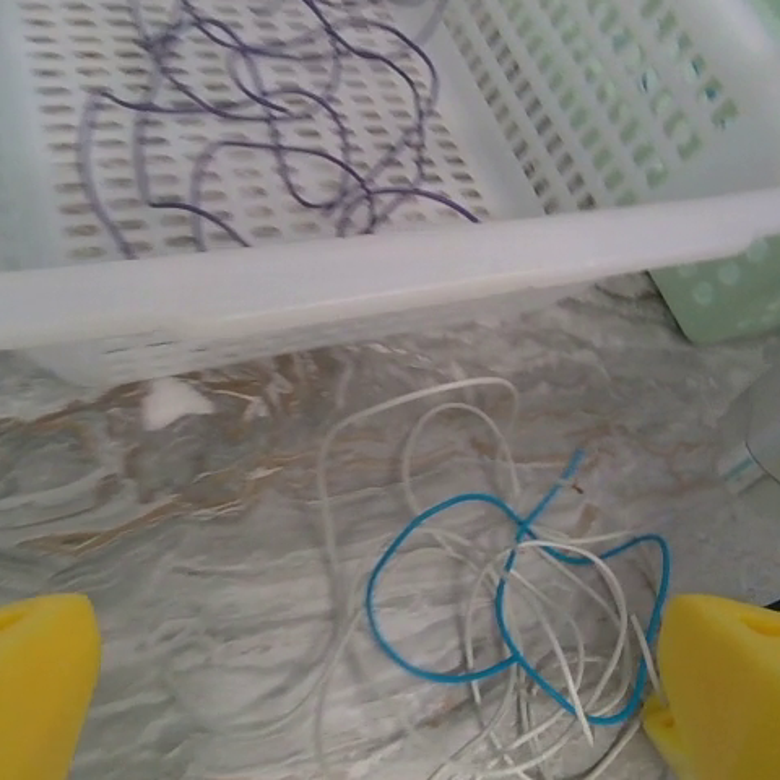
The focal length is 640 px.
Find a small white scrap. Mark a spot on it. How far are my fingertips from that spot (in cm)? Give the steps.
Where the fingertips would meet: at (377, 630), depth ≈ 9.3 cm
Small white scrap: at (171, 398), depth ≈ 20.8 cm
Forward = object depth − fingertip depth = 20.8 − 9.3 = 11.5 cm
Right of the fingertips ≈ -6.6 cm
Down from the fingertips ≈ -3.2 cm
Total distance = √(forward² + right² + down²) = √(11.5² + (-6.6)² + (-3.2)²) = 13.6 cm
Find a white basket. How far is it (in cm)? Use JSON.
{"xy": [582, 109], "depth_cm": 24.8}
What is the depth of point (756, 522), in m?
0.251
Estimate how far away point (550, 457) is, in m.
0.238
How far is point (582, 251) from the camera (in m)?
0.137
